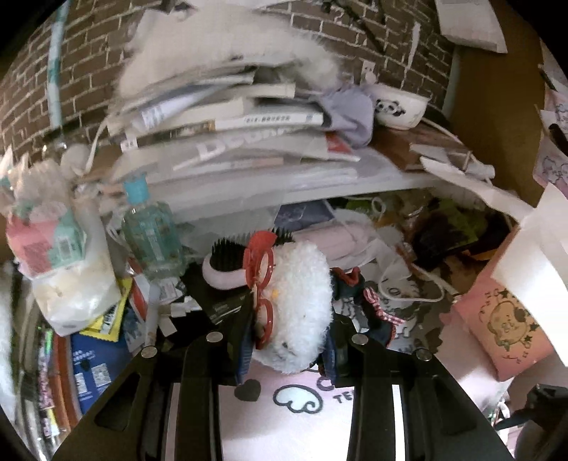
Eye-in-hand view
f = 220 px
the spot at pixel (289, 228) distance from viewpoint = 249 mm
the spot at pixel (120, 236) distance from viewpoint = 196 mm
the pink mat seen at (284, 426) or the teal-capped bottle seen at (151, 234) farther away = the teal-capped bottle
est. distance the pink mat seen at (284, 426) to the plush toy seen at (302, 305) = 121 mm
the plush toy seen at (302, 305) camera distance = 90 mm
